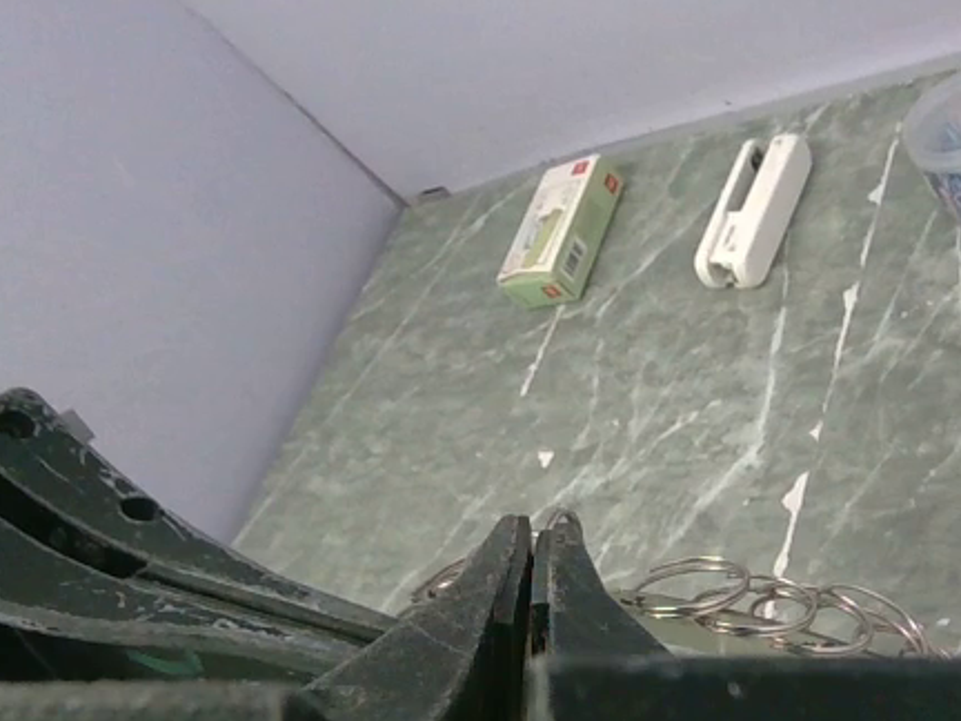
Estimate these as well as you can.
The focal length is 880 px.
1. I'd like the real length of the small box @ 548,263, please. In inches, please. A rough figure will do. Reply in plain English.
Lengthwise, the small box @ 548,263 comes in at around 5 in.
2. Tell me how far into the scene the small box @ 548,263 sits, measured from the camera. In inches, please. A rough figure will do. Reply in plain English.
Looking through the camera, the small box @ 548,263 is about 24 in away.
